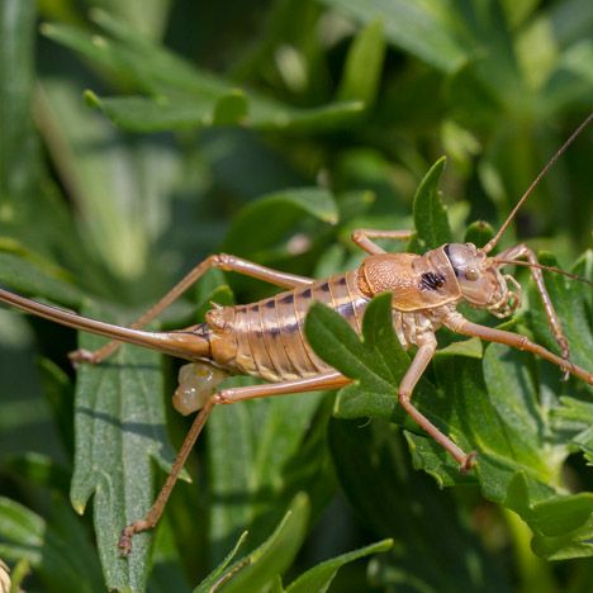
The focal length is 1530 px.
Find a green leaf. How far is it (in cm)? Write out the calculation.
Position in the image: (184, 89)
Opposite edges: (44, 33), (349, 122)
Size in the image = √((349 - 44)² + (122 - 33)²) = 318 px
Real size ≈ 3.2 cm
Distance = focal length · real size / size in the image = 1530 · 3.2 / 318 = 15.4 cm
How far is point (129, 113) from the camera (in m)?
0.145
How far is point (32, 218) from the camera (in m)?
0.162
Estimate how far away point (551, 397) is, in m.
0.134
